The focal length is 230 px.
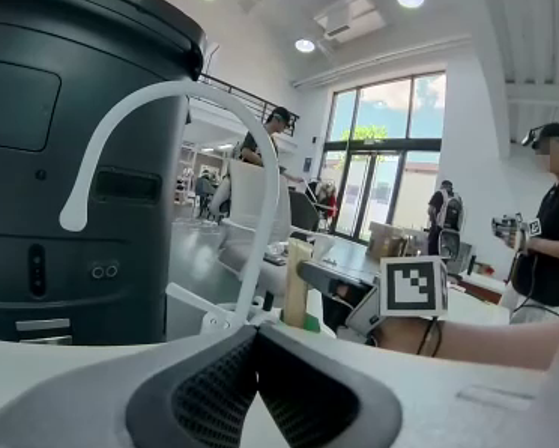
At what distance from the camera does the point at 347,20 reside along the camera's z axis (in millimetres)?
3541

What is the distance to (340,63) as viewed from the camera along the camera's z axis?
4.950 meters

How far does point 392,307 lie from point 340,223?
5714 millimetres

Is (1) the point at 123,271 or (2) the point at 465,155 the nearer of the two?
(1) the point at 123,271

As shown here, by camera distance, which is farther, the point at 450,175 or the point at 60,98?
the point at 450,175

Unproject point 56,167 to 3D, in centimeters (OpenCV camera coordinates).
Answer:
(-32.9, -8.2, 24.0)

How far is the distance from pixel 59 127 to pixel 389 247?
15.341 feet

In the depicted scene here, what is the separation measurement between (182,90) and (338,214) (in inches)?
229.71

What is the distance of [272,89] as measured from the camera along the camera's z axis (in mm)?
5820

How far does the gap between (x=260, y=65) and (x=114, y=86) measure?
254.49 inches

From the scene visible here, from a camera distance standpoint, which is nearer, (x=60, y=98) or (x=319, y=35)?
(x=60, y=98)

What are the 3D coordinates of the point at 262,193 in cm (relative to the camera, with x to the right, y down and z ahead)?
(-9.5, -17.2, 124.9)

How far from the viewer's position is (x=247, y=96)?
5.519 metres

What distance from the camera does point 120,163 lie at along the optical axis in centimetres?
32.2

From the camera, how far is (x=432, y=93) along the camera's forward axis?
3.992m

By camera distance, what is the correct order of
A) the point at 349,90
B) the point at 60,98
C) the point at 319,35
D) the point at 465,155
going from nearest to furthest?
the point at 60,98
the point at 465,155
the point at 319,35
the point at 349,90

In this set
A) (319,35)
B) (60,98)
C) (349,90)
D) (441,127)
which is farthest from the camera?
(349,90)

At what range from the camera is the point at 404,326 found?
0.762 ft

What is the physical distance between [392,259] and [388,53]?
18.852 ft

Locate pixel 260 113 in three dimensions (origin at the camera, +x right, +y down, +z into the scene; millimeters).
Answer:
(-487, -3093, 5924)

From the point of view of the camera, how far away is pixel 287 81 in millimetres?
6004

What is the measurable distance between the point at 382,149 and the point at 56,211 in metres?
5.660

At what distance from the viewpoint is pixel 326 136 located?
238.28 inches
